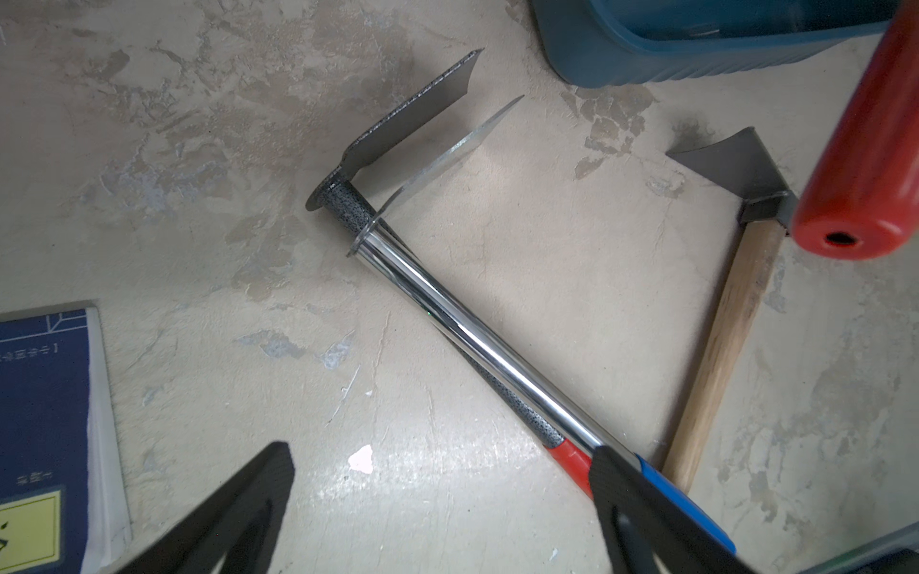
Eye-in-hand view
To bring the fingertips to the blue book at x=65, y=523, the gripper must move 188 millimetres to the left, 84 millimetres down and 28 millimetres forward.
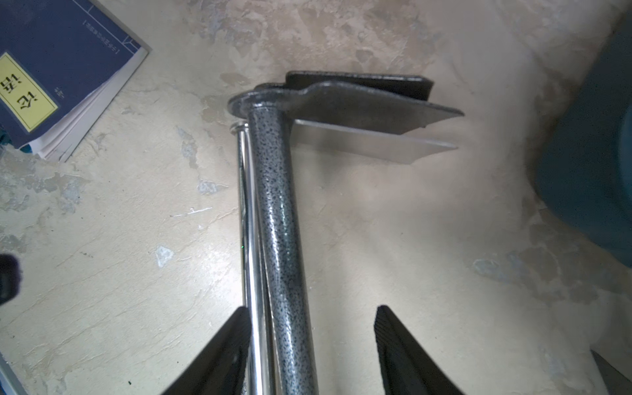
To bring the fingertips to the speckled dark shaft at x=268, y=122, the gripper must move 27 millimetres to the left, 65 millimetres up and 71 millimetres forward.
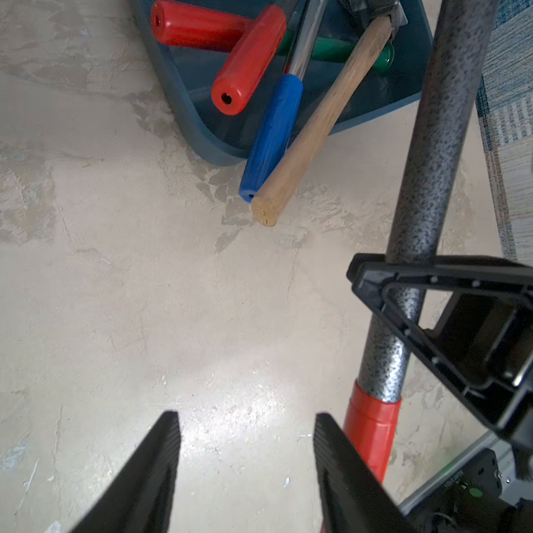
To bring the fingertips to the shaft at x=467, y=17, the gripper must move 97 millimetres to the right, 118 millimetres up and 102 millimetres forward.
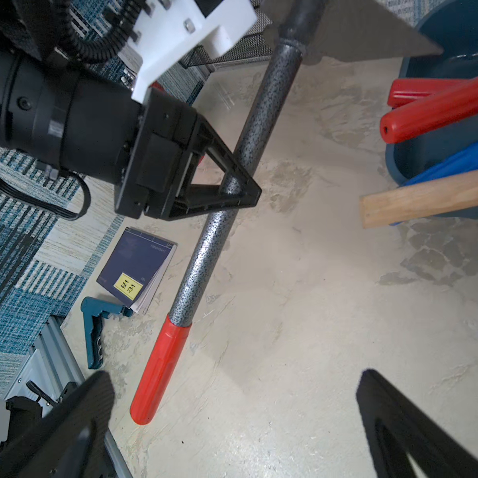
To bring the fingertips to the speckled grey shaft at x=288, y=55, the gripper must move 38 millimetres to the right, 111 millimetres up and 176 millimetres forward.
